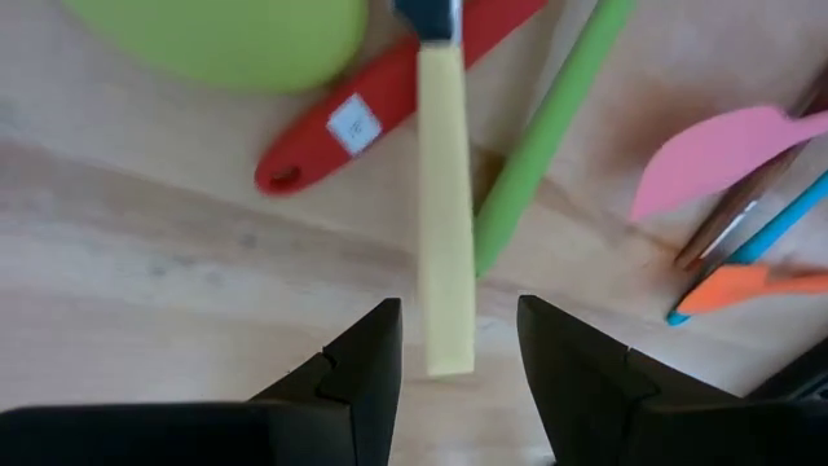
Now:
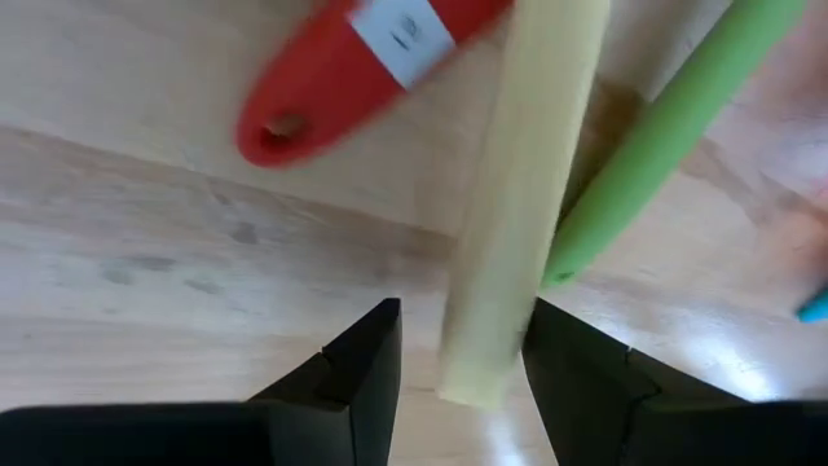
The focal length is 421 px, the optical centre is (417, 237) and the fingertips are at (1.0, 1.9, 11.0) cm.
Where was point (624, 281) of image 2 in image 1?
[521, 287]
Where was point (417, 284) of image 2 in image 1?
[367, 282]
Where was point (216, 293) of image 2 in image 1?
[222, 284]
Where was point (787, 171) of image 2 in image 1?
[618, 209]
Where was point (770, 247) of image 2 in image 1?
[625, 265]
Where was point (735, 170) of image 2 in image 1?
[581, 207]
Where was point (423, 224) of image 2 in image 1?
[371, 237]
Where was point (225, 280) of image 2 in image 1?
[230, 275]
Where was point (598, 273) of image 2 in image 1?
[499, 280]
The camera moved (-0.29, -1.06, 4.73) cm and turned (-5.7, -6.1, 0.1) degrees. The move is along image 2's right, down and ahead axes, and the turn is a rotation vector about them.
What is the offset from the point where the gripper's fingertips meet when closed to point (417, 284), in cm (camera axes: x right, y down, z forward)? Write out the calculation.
In image 1: (367, 282)
Lens distortion: small
Corrected for the turn = (367, 282) rotated by (5.7, 6.1, -0.1) degrees = (412, 240)
Parallax in y = 240 - 284 = -44 px
Pixels from centre = 240 - 237 = 3 px
Depth = (focal length · move down - pixels from centre · move ahead) / parallax = (421 · (-1.06) - 3 · 4.73) / (-44) = (-446.26 - 14.19) / (-44) = -460.45 / (-44) = 10.5 cm
Right of the camera = (x - centre x) · depth / focal length = (417 - 417) · 10.5 / 421 = 0.0 cm
Down from the camera = (y - centre y) · depth / focal length = (284 - 237) · 10.5 / 421 = 1.2 cm
Offset = (right, down, depth) - fingertips = (0.0, 1.2, 10.5) - (1.0, 1.9, 11.0) = (-1.0, -0.7, -0.5) cm
Would the fingertips close on that exact spot? yes
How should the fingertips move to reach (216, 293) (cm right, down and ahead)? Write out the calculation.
In image 1: (222, 284)
Lens distortion: small
Corrected for the turn = (222, 284) rotated by (5.7, 6.1, -0.1) degrees = (275, 241)
Parallax in x = 275 - 216 = 59 px
Pixels from centre = 275 - 417 = -142 px
Depth = (focal length · move right - pixels from centre · move ahead) / parallax = (421 · (-0.29) - (-142) · 4.73) / 59 = (-122.09 - (-671.66)) / 59 = 549.57 / 59 = 9.3 cm
Right of the camera = (x - centre x) · depth / focal length = (216 - 417) · 9.3 / 421 = -4.4 cm
Down from the camera = (y - centre y) · depth / focal length = (293 - 237) · 9.3 / 421 = 1.2 cm
Offset = (right, down, depth) - fingertips = (-4.4, 1.2, 9.3) - (1.0, 1.9, 11.0) = (-5.4, -0.7, -1.7) cm
Would the fingertips close on that exact spot? no
